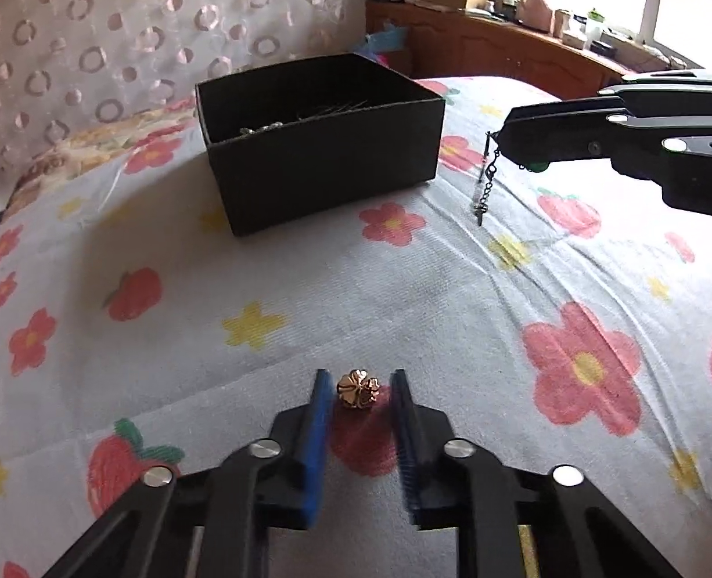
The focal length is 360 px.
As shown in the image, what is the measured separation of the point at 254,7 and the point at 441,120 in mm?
1982

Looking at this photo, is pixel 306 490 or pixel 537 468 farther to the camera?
pixel 537 468

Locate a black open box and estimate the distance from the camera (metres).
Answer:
(322, 145), 0.165 metres

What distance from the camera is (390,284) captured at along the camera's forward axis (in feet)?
0.537

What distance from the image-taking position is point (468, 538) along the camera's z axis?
0.165ft

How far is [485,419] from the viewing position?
12.1cm

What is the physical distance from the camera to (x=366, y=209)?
0.650ft

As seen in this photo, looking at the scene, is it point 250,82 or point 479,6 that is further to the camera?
point 479,6

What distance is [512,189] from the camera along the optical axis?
21.5 centimetres

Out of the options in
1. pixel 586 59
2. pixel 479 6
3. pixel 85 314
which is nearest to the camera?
pixel 85 314

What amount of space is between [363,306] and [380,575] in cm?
10.9

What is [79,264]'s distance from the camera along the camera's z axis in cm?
17.7

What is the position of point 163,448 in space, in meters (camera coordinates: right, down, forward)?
(-0.074, 0.061, 0.113)

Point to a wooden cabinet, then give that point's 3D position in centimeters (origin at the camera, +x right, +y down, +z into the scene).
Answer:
[506, 43], at (62.5, -103.4, 113.9)

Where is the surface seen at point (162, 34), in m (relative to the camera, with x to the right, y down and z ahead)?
(-0.998, -1.304, 1.281)

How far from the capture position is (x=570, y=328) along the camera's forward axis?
146mm

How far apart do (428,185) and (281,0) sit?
201.2 centimetres

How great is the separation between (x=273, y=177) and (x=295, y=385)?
9.9 cm

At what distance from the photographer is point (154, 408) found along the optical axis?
12.3 cm
